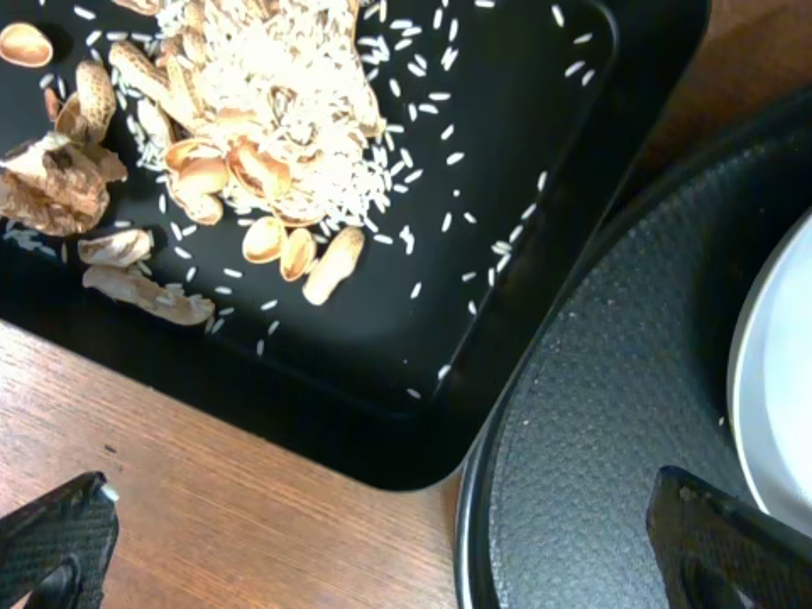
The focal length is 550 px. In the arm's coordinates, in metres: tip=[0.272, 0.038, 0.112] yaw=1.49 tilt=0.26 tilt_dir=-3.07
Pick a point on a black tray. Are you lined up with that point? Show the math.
Black tray: pixel (361, 349)
Spot straight below the gripper: (397, 331)
Error right in the picture ≈ -0.014 m
Error up in the picture ≈ -0.007 m
Picture right, in the arm's axes = (cos(yaw), sin(yaw)) = (cos(1.49), sin(1.49)) = (0.081, 0.997)
Picture up, in the arm's axes = (-sin(yaw), cos(yaw)) = (-0.997, 0.081)
Move = error right * picture right + error up * picture up = -0.014 * (0.081, 0.997) + (-0.007) * (-0.997, 0.081) = (0.006, -0.015) m
Goal = tip + move = (0.272, 0.038) + (0.006, -0.015) = (0.278, 0.023) m
Distance to move = sqrt(0.006^2 + (-0.015)^2) = 0.016 m
Lined up (within 0.02 m)? 0.016 < 0.02, so yes
